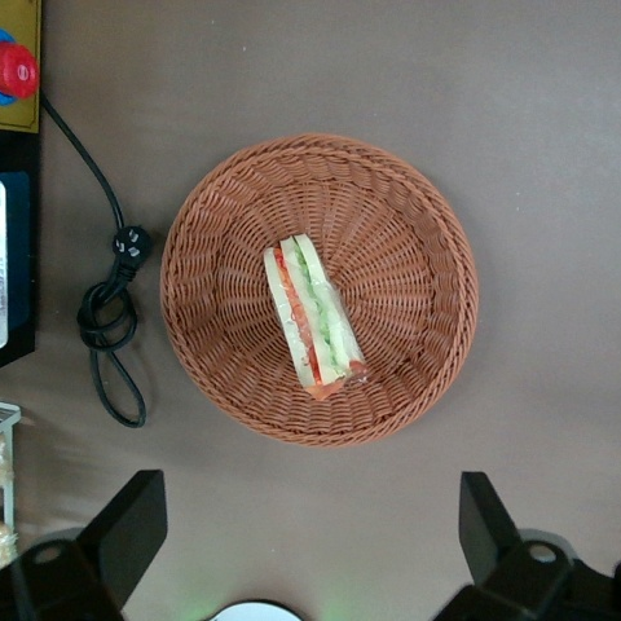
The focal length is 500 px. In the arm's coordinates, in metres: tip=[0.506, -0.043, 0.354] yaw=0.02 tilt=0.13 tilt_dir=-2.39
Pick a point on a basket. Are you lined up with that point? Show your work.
Basket: pixel (390, 238)
Going straight down, the gripper lands at: (371, 285)
Offset right in the picture ≈ 0.018 m
Offset up in the picture ≈ 0.046 m
Picture right, in the arm's axes = (cos(yaw), sin(yaw)) = (cos(0.02), sin(0.02)) = (1.000, 0.020)
Picture up, in the arm's axes = (-sin(yaw), cos(yaw)) = (-0.020, 1.000)
Move = offset right * picture right + offset up * picture up = 0.018 * (1.000, 0.020) + 0.046 * (-0.020, 1.000) = (0.017, 0.046) m
New position = tip + move = (0.506, -0.043) + (0.017, 0.046) = (0.523, 0.003) m
Length of the move = sqrt(0.017^2 + 0.046^2) = 0.049 m
Lined up (within 0.02 m)? 0.049 >= 0.02, so no
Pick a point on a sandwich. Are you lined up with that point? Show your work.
Sandwich: pixel (326, 355)
Going straight down, the gripper lands at: (371, 285)
Offset right in the picture ≈ -0.032 m
Offset up in the picture ≈ -0.039 m
Picture right, in the arm's axes = (cos(yaw), sin(yaw)) = (cos(0.02), sin(0.02)) = (1.000, 0.020)
Picture up, in the arm's axes = (-sin(yaw), cos(yaw)) = (-0.020, 1.000)
Move = offset right * picture right + offset up * picture up = -0.032 * (1.000, 0.020) + (-0.039) * (-0.020, 1.000) = (-0.031, -0.040) m
New position = tip + move = (0.506, -0.043) + (-0.031, -0.040) = (0.475, -0.083) m
Length of the move = sqrt((-0.031)^2 + (-0.040)^2) = 0.051 m
Lined up (within 0.02 m)? 0.051 >= 0.02, so no
